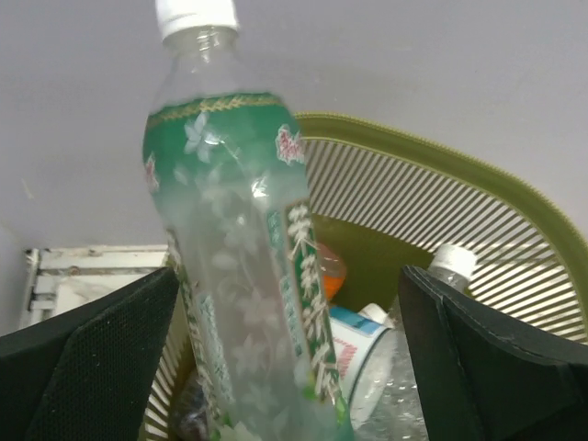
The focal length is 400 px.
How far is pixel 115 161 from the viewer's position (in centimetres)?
35.6

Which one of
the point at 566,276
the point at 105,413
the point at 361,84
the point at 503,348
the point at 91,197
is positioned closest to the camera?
the point at 503,348

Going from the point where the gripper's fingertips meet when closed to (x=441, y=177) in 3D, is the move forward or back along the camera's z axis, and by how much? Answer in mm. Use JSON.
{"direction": "forward", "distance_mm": 126}

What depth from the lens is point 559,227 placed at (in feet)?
0.841

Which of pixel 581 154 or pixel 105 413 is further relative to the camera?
pixel 581 154

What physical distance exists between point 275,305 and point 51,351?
7.2cm

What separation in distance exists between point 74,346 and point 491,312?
0.318 ft

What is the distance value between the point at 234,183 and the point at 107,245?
41.6 centimetres

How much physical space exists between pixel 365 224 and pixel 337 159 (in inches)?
3.21

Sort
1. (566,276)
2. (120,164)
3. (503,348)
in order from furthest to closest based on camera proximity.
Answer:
1. (120,164)
2. (566,276)
3. (503,348)

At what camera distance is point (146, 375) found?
0.124 metres

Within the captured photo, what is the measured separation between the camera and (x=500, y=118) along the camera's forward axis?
35.9cm

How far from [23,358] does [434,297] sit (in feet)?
0.317

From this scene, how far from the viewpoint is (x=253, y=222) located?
13.3 cm

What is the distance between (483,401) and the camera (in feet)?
0.265

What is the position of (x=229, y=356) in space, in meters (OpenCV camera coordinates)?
(-0.023, 0.048, 0.141)

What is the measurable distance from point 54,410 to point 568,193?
1.985 feet

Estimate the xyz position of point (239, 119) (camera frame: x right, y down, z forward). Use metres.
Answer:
(-0.018, -0.033, 0.132)

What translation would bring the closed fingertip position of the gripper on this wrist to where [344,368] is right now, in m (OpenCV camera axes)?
(0.031, 0.061, 0.067)

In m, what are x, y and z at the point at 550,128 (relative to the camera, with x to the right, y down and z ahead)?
(0.252, -0.091, 0.382)

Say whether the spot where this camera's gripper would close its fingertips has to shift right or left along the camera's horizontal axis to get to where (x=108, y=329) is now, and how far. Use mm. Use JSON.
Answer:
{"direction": "left", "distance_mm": 44}

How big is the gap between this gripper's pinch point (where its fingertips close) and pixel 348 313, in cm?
10.9

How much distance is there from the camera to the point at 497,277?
297 mm

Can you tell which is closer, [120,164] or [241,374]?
[241,374]

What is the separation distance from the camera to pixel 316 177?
29.3 cm

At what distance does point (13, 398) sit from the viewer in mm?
68

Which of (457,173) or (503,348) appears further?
(457,173)
